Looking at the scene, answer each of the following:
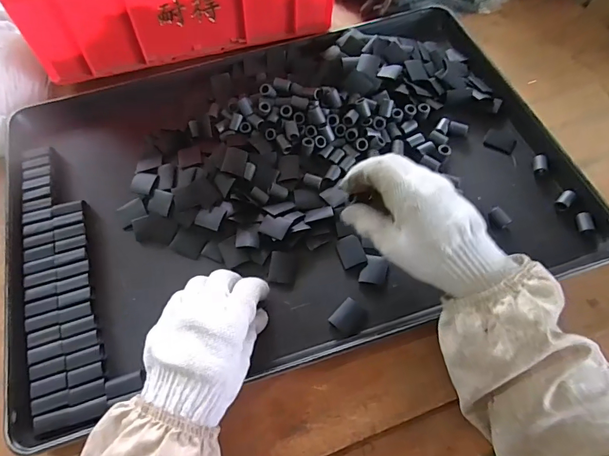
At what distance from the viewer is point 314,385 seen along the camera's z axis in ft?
1.217

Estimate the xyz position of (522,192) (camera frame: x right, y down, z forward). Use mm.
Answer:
(239, -39, 467)

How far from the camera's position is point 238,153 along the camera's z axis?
0.451 m

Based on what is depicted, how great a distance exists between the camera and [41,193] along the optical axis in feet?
1.461

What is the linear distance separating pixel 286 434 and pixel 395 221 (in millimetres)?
205

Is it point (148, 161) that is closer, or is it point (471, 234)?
point (471, 234)

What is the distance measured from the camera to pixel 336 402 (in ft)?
1.195

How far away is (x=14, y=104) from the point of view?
50.2cm

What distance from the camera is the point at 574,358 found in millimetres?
310

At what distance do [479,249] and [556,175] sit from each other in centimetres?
21.6

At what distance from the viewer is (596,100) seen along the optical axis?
1.742ft

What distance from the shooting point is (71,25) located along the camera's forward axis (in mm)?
466

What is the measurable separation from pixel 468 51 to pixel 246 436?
0.538 m

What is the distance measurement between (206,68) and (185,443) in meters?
0.430

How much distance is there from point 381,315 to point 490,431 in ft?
0.414

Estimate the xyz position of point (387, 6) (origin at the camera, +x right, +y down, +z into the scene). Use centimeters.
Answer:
(11.5, -30.9, 57.8)

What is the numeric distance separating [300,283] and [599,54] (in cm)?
51.9

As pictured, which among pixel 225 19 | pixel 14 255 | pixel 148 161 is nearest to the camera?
pixel 14 255

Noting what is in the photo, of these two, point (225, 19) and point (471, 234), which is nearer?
point (471, 234)

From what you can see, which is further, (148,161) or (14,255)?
(148,161)

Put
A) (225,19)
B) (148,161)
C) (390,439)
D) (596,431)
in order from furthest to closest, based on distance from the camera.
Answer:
1. (225,19)
2. (148,161)
3. (390,439)
4. (596,431)

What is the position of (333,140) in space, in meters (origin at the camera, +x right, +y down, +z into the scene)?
(0.032, -0.102, 0.478)

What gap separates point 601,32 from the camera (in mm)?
604
